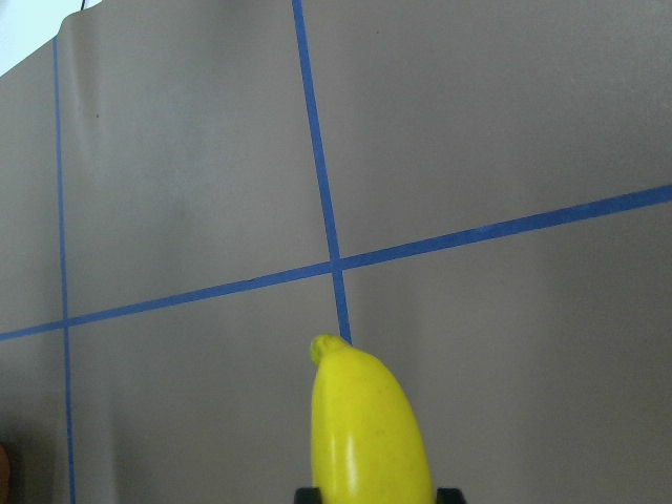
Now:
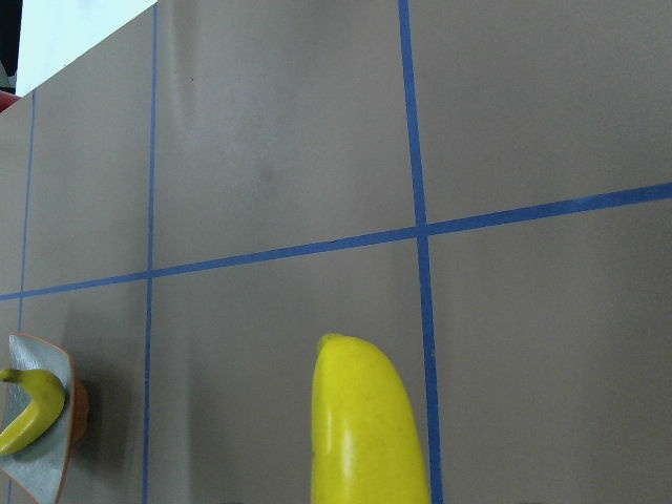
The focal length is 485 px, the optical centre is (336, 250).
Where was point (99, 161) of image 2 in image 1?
[4, 204]
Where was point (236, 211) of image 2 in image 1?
[151, 252]
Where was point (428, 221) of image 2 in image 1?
[342, 255]
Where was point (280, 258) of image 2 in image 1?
[198, 300]
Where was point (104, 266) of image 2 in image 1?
[16, 317]
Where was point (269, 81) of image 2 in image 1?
[175, 116]
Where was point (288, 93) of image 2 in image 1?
[195, 128]
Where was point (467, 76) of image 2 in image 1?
[368, 108]
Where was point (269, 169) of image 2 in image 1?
[181, 207]
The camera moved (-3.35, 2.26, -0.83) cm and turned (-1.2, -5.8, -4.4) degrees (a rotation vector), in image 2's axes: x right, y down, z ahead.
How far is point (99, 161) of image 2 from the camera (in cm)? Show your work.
Match in image 1: (4, 204)
Lens distortion: small
Without the rotation = (4, 204) rotated by (1.2, 5.8, 4.4) degrees = (75, 175)
Parallax in x = 75 - 99 = -24 px
Pixels from centre = 75 - 336 = -261 px
Depth = (focal length · move right - pixels from centre · move ahead) / parallax = (485 · (-3.35) - (-261) · (-0.83)) / (-24) = (-1624.75 - 216.63) / (-24) = -1841.38 / (-24) = 76.7 cm
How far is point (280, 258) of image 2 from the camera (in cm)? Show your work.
Match in image 1: (198, 300)
Lens distortion: small
Without the rotation = (198, 300) rotated by (1.2, 5.8, 4.4) degrees = (247, 280)
Parallax in x = 247 - 280 = -33 px
Pixels from centre = 247 - 336 = -89 px
Depth = (focal length · move right - pixels from centre · move ahead) / parallax = (485 · (-3.35) - (-89) · (-0.83)) / (-33) = (-1624.75 - 73.87) / (-33) = -1698.62 / (-33) = 51.5 cm
